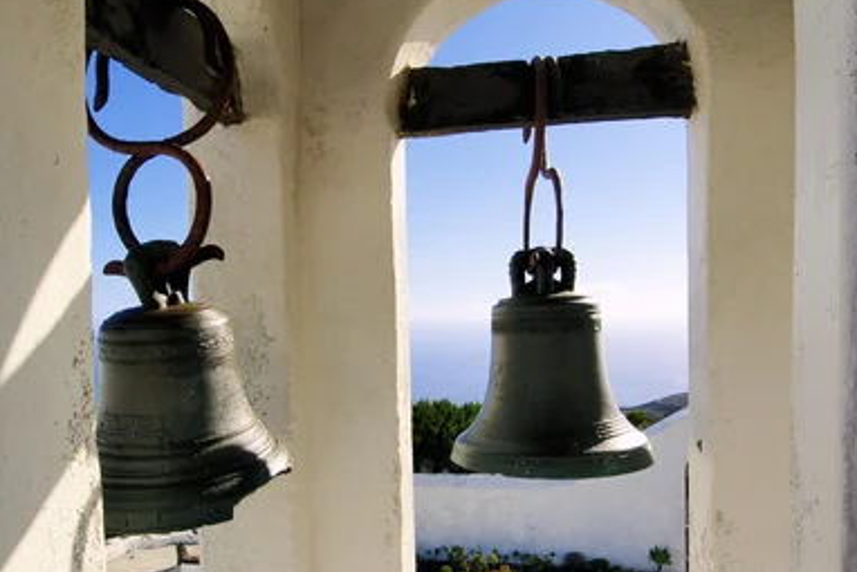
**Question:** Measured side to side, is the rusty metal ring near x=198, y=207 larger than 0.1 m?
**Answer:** Yes

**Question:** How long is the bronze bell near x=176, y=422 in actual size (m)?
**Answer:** 0.35

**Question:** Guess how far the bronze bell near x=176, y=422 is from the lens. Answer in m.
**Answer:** 1.47

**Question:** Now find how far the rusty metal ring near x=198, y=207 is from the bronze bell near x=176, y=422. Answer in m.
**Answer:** 0.34

